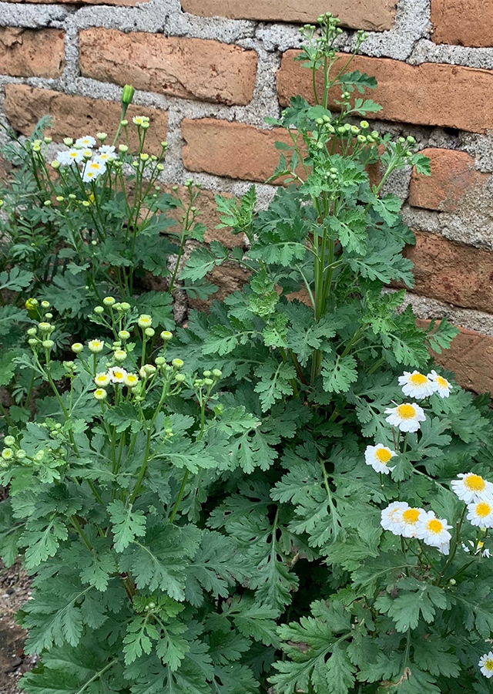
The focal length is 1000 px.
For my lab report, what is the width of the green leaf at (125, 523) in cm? 3.4 cm
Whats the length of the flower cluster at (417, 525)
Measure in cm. 5.5 cm
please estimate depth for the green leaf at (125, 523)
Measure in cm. 76.5 cm
